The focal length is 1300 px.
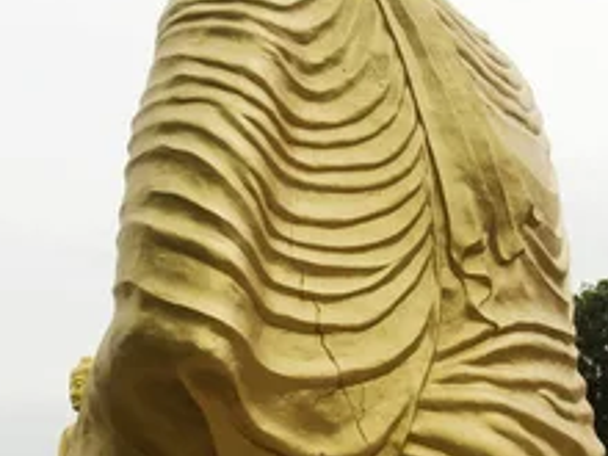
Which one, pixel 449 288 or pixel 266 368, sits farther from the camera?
pixel 449 288

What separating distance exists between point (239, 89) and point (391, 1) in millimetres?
915

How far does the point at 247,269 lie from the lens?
10.9ft

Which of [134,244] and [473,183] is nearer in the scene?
[134,244]

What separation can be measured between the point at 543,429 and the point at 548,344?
1.20ft

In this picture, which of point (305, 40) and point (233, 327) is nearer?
point (233, 327)

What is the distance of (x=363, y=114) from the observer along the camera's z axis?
13.1 ft

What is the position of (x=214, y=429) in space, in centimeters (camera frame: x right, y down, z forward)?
(-22, 50, 322)

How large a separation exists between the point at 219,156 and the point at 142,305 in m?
0.47

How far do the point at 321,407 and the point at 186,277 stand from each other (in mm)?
536

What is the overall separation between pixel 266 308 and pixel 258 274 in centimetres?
9

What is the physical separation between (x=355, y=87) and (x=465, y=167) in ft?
1.44

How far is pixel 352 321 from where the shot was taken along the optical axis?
3618mm

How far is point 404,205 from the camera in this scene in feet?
13.0

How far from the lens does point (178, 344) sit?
124 inches

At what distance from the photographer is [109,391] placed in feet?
10.8

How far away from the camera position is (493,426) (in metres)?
3.71

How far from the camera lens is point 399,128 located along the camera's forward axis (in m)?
4.08

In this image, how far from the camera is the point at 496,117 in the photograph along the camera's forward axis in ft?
14.2

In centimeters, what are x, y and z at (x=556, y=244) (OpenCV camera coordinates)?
(84, 6, 438)

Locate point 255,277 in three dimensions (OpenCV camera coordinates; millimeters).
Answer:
(-126, 129, 3380)
